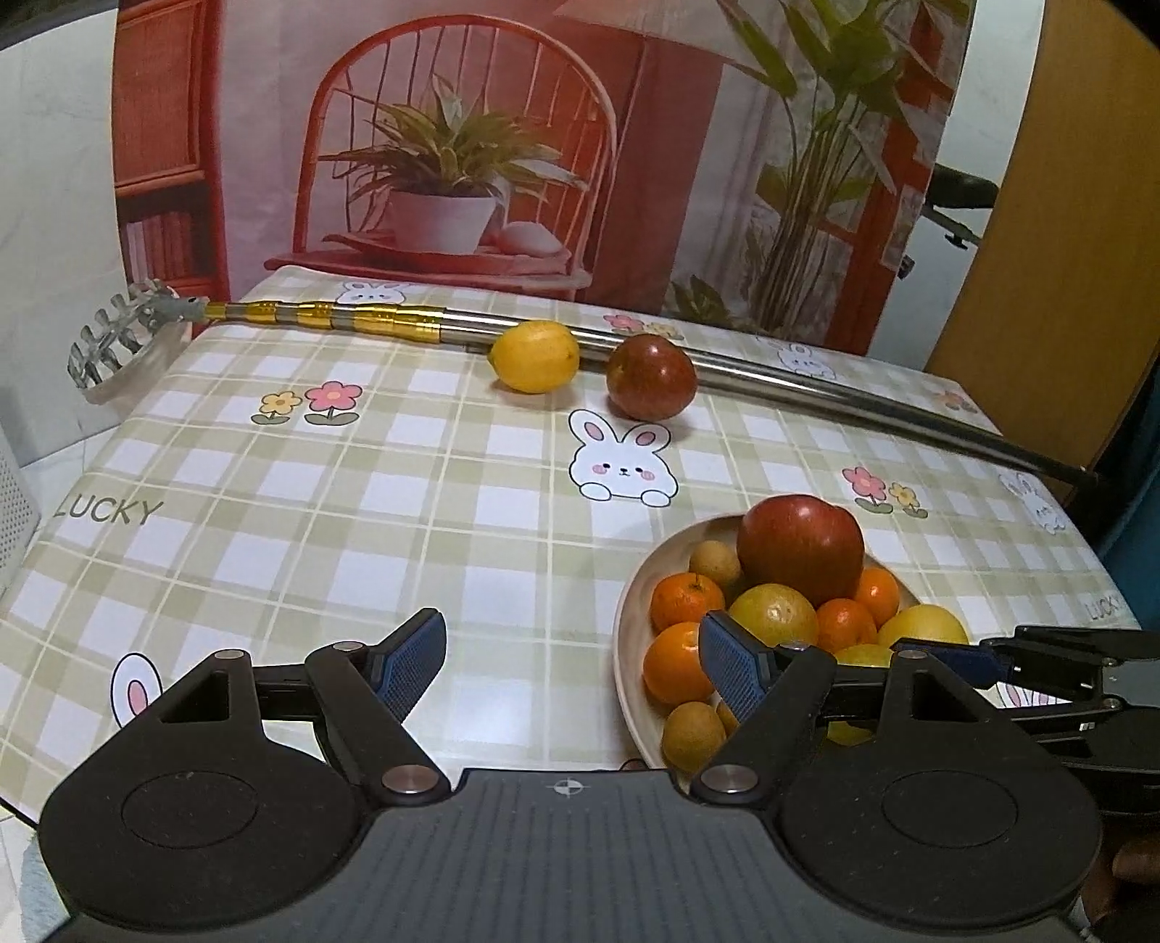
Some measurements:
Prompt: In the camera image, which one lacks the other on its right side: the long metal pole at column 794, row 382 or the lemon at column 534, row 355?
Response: the long metal pole

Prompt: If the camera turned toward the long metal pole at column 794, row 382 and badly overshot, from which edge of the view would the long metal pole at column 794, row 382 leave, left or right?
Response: left

